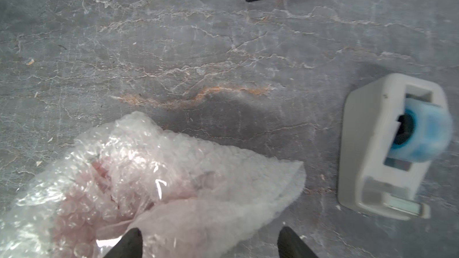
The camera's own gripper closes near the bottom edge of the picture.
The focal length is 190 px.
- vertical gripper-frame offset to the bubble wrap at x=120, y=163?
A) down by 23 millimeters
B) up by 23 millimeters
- B) up by 23 millimeters
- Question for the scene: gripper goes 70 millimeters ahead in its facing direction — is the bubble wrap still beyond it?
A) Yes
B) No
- B) No
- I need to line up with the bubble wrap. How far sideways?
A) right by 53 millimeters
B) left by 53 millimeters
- B) left by 53 millimeters
